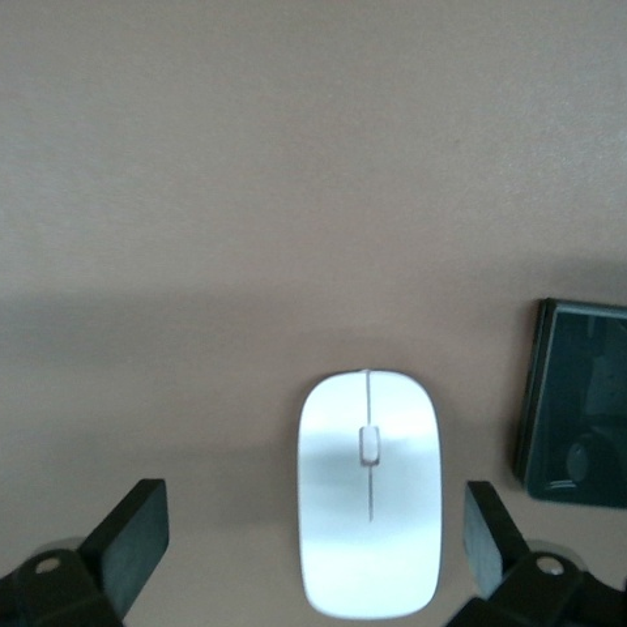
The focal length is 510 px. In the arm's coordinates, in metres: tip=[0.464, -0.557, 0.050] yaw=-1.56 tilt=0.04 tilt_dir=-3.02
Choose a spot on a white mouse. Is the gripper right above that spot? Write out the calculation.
White mouse: pixel (367, 491)
Going straight down, the gripper lands at: (320, 468)
Offset right in the picture ≈ 0.018 m
Offset up in the picture ≈ -0.009 m
Picture right, in the arm's axes = (cos(yaw), sin(yaw)) = (cos(-1.56), sin(-1.56)) = (0.011, -1.000)
Picture up, in the arm's axes = (-sin(yaw), cos(yaw)) = (1.000, 0.011)
Move = offset right · picture right + offset up · picture up = 0.018 · (0.011, -1.000) + (-0.009) · (1.000, 0.011) = (-0.009, -0.018) m
New position = tip + move = (0.464, -0.557) + (-0.009, -0.018) = (0.455, -0.575) m
Distance to move = √((-0.009)² + (-0.018)²) = 0.02012 m
Lined up (within 0.02 m)? 0.02012 ≥ 0.02, so no
